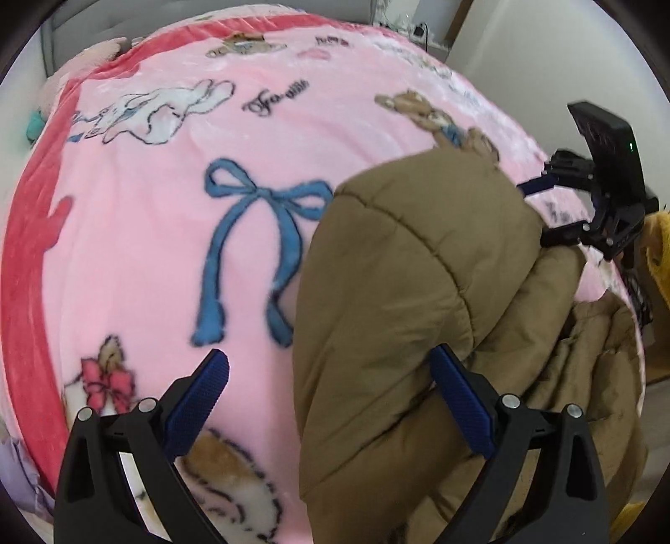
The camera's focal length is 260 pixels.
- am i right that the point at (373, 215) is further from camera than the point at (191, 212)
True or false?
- false
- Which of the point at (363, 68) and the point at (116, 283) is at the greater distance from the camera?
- the point at (363, 68)
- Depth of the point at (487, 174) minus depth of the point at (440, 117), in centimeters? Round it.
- around -21 cm
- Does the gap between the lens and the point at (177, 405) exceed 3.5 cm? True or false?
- true
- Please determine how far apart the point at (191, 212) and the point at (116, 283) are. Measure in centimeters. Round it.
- around 10 cm
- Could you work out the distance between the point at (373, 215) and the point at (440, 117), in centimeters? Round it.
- around 38 cm
